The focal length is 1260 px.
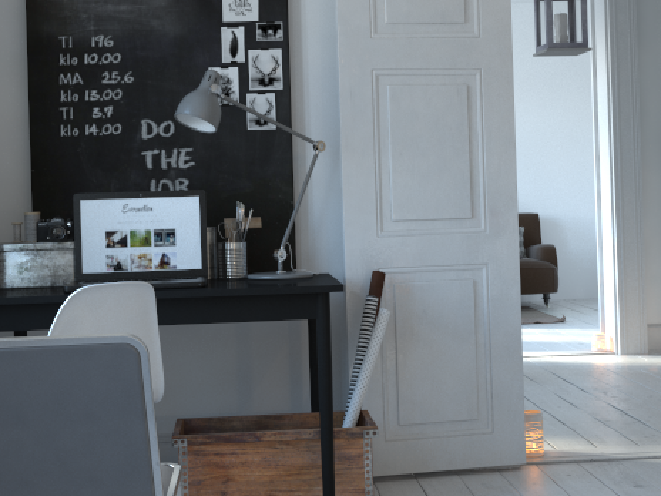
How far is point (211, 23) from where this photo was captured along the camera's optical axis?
181 inches

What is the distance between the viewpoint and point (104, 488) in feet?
7.71

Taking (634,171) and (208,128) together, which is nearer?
(208,128)

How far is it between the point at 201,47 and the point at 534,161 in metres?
7.65

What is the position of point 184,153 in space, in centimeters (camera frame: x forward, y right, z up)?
(460, -53, 35)

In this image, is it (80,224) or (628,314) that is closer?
(80,224)

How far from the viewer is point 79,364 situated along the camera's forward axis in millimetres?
2280

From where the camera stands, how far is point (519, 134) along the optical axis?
11.8 m

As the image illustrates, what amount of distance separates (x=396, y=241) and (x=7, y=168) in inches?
56.9

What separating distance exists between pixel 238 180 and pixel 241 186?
2 centimetres

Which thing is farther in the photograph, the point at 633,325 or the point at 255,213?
the point at 633,325

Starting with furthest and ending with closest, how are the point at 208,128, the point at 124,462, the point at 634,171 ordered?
1. the point at 634,171
2. the point at 208,128
3. the point at 124,462

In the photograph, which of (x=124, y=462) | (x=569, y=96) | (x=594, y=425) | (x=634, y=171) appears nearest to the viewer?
(x=124, y=462)

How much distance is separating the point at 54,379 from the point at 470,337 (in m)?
2.58

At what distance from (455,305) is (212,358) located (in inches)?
36.0

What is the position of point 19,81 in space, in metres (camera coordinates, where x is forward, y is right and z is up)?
(4.60, -1.14, 0.61)

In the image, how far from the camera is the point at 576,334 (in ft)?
29.8

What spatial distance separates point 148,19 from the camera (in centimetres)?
457

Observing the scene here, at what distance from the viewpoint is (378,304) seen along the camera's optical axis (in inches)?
176

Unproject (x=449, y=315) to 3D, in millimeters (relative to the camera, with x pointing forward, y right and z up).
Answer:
(4633, 435, -246)

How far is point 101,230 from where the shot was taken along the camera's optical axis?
4.27 m

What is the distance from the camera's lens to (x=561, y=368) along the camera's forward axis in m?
7.34

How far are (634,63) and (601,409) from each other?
272cm
